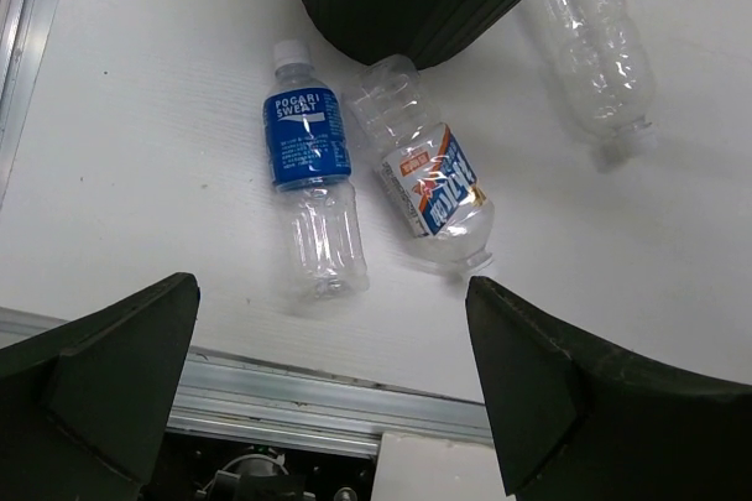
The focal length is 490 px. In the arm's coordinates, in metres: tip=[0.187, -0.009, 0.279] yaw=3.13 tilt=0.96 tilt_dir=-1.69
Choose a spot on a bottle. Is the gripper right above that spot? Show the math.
Bottle: at (304, 136)
Where the gripper would land: (294, 272)
Offset right in the image: about 0.005 m
Offset up in the image: about 0.102 m
Image right, in the arm's axes = (cos(yaw), sin(yaw)) = (cos(3.13), sin(3.13)) = (-1.000, 0.012)
Image up, in the arm's axes = (-sin(yaw), cos(yaw)) = (-0.012, -1.000)
Move = offset right * image right + offset up * image up = 0.005 * (-1.000, 0.012) + 0.102 * (-0.012, -1.000) = (-0.006, -0.102) m
Target = tip + move = (0.187, -0.009) + (-0.006, -0.102) = (0.181, -0.111) m
Distance to move = sqrt((-0.006)^2 + (-0.102)^2) = 0.102 m
Lined up (within 0.02 m)? 0.102 >= 0.02, so no
